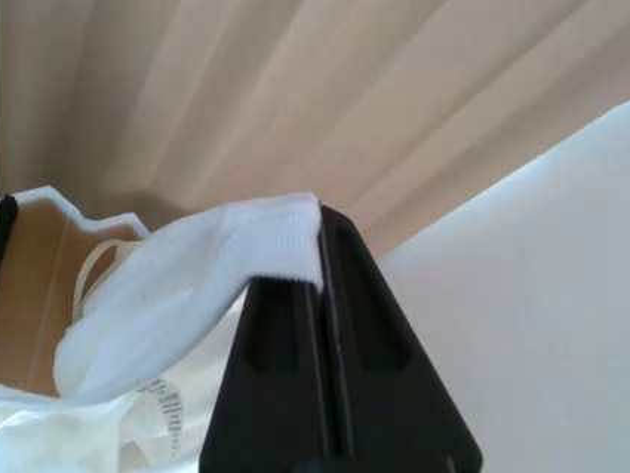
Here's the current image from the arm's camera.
Question: The spot at pixel (11,54) closer than the spot at pixel (82,146)?
Answer: yes

Question: Work out how far the spot at pixel (531,215) is from the camera's viewpoint. (in millimetres) Answer in a sentence.
Answer: I'd estimate 1042 mm.

Question: Along the viewing direction, how far away is the spot at pixel (540,286) (millimetres)? Tell me briefly.
Answer: Looks like 985 mm.

Question: Compute the depth of the spot at pixel (567,37) in camera coordinates. (in millimetres) Tell me briefly.
Answer: Maybe 804 mm.

